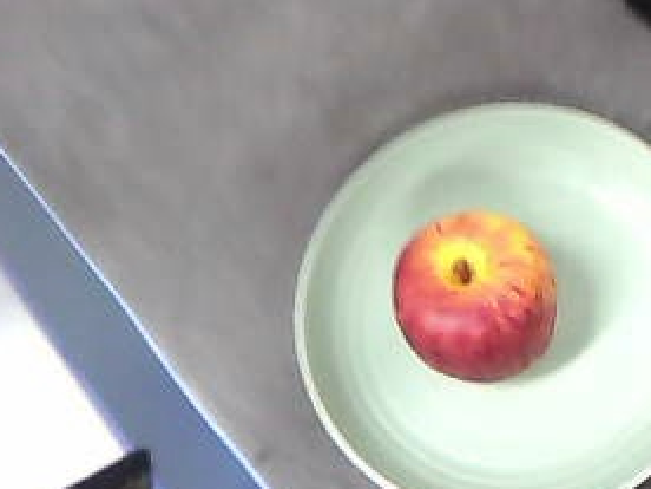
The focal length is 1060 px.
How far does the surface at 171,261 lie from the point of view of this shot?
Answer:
Close to 0.552 metres.
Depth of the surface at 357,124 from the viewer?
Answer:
About 0.558 metres from the camera.
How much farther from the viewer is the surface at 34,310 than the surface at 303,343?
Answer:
Close to 0.077 metres.
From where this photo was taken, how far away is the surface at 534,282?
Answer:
Around 0.436 metres.
